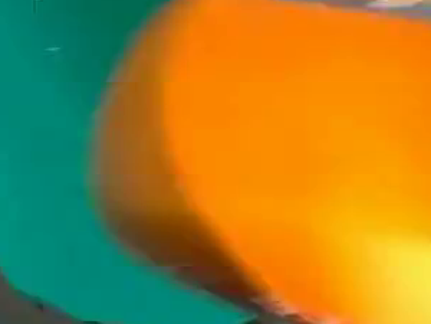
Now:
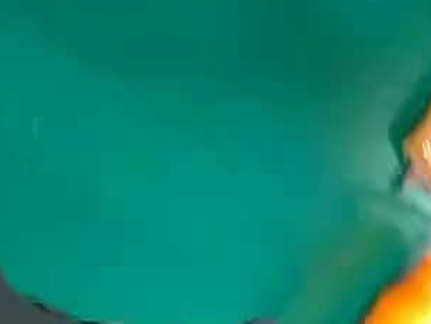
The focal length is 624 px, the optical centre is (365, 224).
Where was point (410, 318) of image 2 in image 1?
out of view
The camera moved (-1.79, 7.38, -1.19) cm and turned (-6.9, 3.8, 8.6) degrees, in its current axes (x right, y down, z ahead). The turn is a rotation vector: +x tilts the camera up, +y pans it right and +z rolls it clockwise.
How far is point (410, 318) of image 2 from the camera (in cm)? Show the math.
In image 1: out of view, so can't triangulate
Depth by eye: about 42.0 cm
